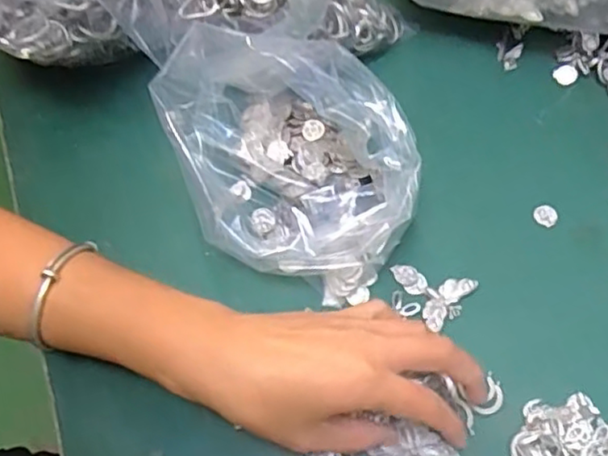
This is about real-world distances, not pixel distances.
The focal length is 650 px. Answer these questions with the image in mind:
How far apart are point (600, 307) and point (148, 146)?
0.31 meters

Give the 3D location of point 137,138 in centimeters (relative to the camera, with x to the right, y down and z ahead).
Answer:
(-11.4, -6.1, 44.1)

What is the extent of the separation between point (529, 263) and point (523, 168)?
0.241 feet

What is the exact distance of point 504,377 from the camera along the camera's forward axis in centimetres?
37.3

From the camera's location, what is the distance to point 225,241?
361 mm

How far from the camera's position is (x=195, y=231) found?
1.326 ft

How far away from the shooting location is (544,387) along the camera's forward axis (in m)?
0.37

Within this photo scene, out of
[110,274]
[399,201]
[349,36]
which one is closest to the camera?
[110,274]

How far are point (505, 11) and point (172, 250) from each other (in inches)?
11.37

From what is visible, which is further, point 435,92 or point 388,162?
point 435,92

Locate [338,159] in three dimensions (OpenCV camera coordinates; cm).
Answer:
(2.2, -4.4, 41.5)

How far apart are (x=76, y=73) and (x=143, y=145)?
99mm

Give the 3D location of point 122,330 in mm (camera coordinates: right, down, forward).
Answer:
(-87, 50, 311)

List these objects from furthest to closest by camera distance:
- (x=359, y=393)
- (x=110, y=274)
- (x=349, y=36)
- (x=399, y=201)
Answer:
(x=349, y=36), (x=399, y=201), (x=110, y=274), (x=359, y=393)

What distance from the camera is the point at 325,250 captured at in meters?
0.38

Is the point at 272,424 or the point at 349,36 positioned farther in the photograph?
the point at 349,36

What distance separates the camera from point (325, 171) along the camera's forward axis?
40.5 cm

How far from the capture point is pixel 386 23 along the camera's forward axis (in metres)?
0.48

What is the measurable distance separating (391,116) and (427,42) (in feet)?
0.57

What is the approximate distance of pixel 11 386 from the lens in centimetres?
108.2

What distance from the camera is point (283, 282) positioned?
0.40 metres

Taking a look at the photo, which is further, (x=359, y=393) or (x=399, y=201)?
(x=399, y=201)
